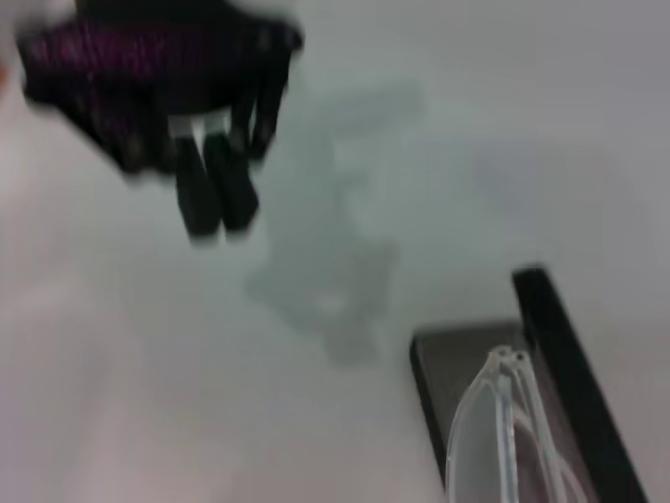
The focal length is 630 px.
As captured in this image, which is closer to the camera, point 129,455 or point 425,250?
point 129,455

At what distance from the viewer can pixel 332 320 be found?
0.361 metres

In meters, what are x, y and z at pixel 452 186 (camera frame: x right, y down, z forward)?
(0.077, -0.047, 0.440)

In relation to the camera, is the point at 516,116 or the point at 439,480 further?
the point at 516,116

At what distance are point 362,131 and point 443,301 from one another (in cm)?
15.7

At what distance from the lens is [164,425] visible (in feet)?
1.028

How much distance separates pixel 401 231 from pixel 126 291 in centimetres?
17.2

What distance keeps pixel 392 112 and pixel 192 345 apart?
0.801 ft

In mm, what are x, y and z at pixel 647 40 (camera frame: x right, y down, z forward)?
(274, -191, 573)

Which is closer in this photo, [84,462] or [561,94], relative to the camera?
[84,462]

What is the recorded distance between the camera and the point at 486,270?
0.395 m

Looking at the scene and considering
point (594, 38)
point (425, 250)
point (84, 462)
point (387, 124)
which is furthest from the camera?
point (594, 38)

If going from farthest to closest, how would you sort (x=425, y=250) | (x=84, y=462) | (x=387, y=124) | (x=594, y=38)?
(x=594, y=38) > (x=387, y=124) > (x=425, y=250) > (x=84, y=462)

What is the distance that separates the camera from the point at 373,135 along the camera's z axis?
1.536ft

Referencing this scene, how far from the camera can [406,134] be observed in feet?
1.547

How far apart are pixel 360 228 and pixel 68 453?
20.8 centimetres

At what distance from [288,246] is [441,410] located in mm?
138

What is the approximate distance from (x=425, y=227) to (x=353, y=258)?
0.056m

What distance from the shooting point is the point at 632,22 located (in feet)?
1.941

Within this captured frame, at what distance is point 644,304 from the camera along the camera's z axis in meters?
0.390

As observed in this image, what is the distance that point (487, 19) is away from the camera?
58.0 cm

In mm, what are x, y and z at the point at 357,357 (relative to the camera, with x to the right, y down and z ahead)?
(8, 57, 348)

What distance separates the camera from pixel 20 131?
44.4 cm
